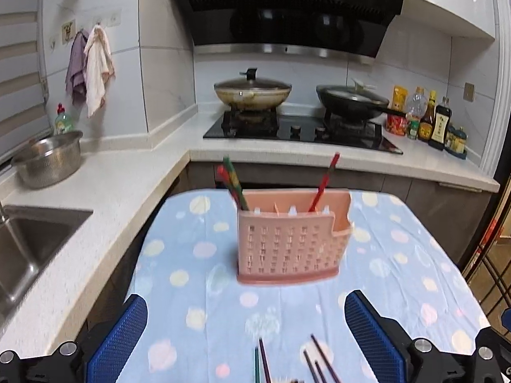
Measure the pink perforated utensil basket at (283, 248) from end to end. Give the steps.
Actual size ≈ 15.9 cm
Endpoints: (295, 189), (295, 283)
Size in the image = 283 − 189 = 94 px
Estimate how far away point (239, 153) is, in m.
0.787
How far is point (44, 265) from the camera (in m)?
0.353
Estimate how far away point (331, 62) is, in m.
1.049
